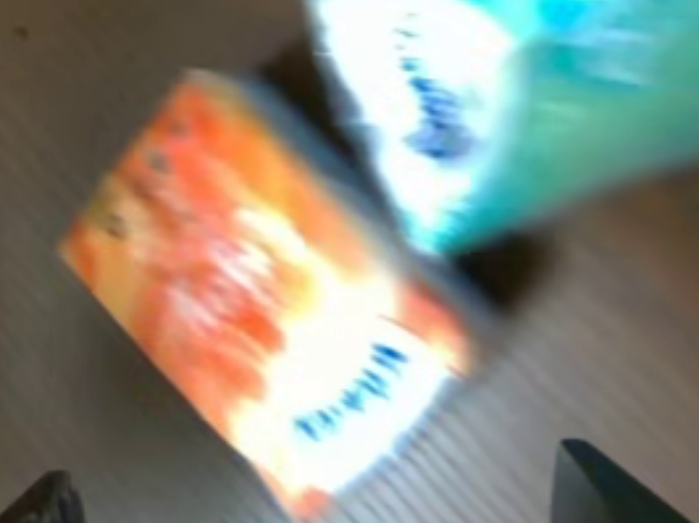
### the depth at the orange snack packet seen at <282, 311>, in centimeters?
15.0 centimeters

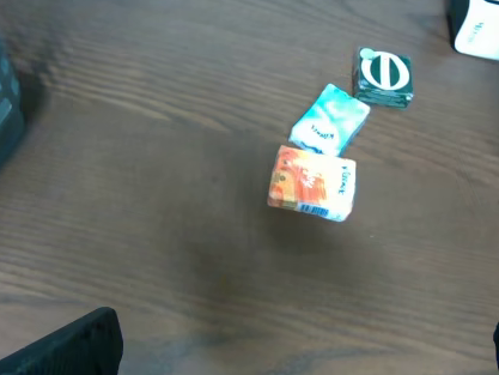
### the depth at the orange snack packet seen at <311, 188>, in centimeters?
34.3 centimeters

